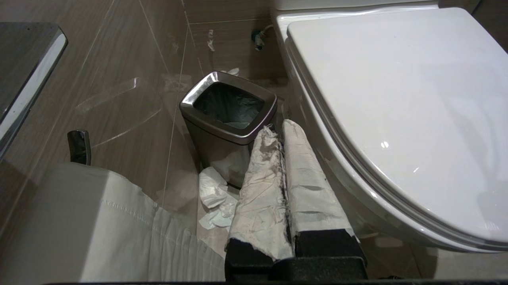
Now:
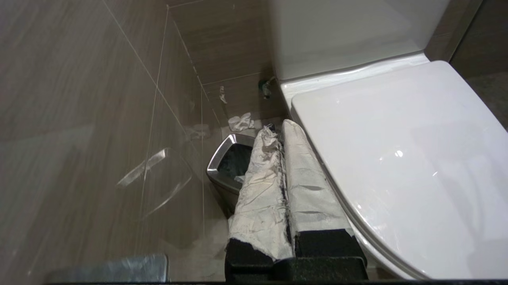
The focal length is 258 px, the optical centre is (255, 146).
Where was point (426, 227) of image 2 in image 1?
[433, 163]
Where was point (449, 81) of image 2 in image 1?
[466, 27]
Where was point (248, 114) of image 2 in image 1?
[236, 70]
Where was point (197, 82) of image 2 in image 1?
[183, 18]
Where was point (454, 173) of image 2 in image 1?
[468, 112]
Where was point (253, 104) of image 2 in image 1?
[243, 58]
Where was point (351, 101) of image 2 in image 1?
[356, 33]
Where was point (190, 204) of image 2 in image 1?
[153, 125]
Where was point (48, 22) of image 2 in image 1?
out of view
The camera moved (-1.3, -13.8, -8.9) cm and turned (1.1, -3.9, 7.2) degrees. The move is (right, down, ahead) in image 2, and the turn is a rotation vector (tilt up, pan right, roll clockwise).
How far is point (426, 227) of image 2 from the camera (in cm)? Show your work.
In image 1: (433, 163)
Lens distortion: small
Corrected for the turn = (433, 163) rotated by (-1.1, 3.9, -7.2) degrees = (461, 144)
Parallax in y = 144 - 227 = -83 px
Pixels from centre = 144 - 146 = -2 px
Depth = (focal length * move down - pixels from centre * move ahead) / parallax = (258 * (-13.8) - (-2) * (-8.9)) / (-83) = (-3560.4 - 17.8) / (-83) = -3578.2 / (-83) = 43.1 cm
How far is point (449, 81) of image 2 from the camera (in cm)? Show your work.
In image 1: (466, 27)
Lens distortion: small
Corrected for the turn = (466, 27) rotated by (-1.1, 3.9, -7.2) degrees = (477, -2)
Parallax in y = -2 - 81 = -83 px
Pixels from centre = -2 - 146 = -148 px
Depth = (focal length * move down - pixels from centre * move ahead) / parallax = (258 * (-13.8) - (-148) * (-8.9)) / (-83) = (-3560.4 - 1317.2) / (-83) = -4877.6 / (-83) = 58.8 cm
